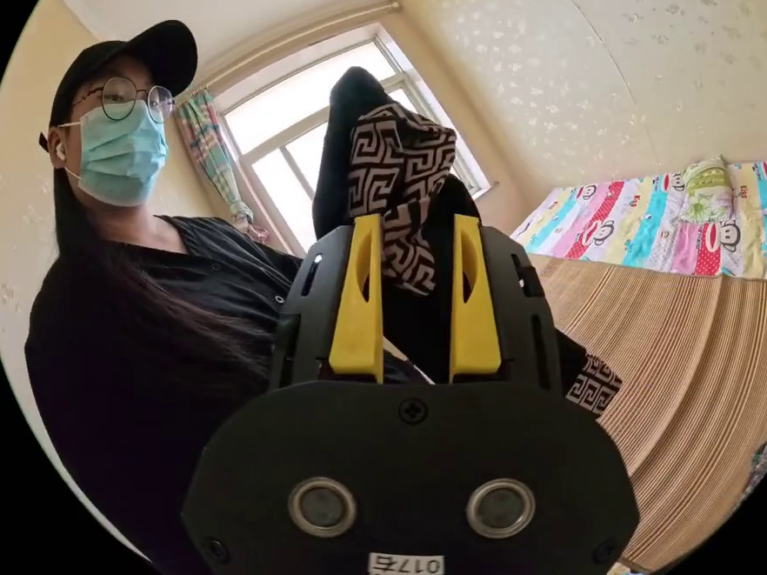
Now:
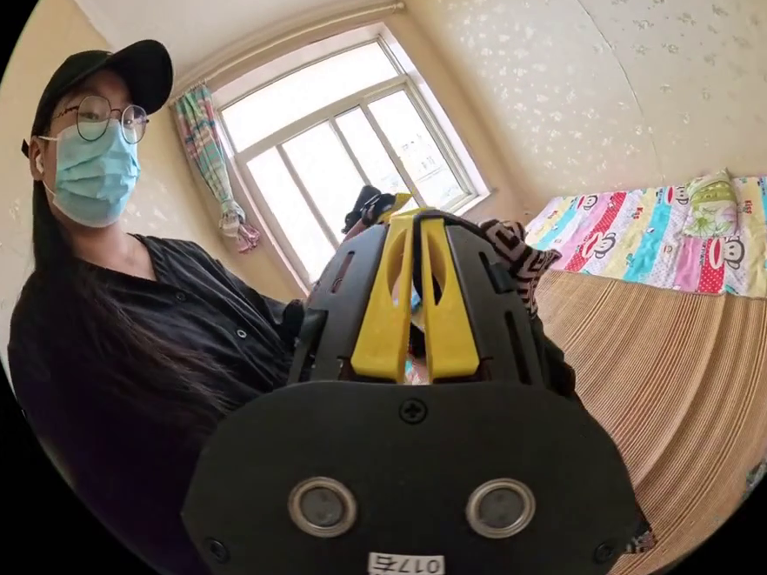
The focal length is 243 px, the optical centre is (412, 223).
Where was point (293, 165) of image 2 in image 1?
[297, 165]
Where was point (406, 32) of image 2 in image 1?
[402, 31]
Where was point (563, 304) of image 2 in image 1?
[565, 289]
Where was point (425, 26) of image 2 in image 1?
[421, 25]
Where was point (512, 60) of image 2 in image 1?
[507, 56]
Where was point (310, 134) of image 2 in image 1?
[312, 134]
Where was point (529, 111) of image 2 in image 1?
[525, 105]
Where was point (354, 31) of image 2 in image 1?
[351, 32]
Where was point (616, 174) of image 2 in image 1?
[613, 163]
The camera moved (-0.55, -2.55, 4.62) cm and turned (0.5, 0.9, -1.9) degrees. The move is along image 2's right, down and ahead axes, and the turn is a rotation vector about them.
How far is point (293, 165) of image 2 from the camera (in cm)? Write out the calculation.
Same point in image 1: (297, 165)
Lens distortion: too large to triangulate
Estimated depth ~ 201.5 cm
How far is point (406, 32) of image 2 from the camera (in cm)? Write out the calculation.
Same point in image 1: (402, 31)
Lens distortion: too large to triangulate
Estimated depth ~ 200.3 cm
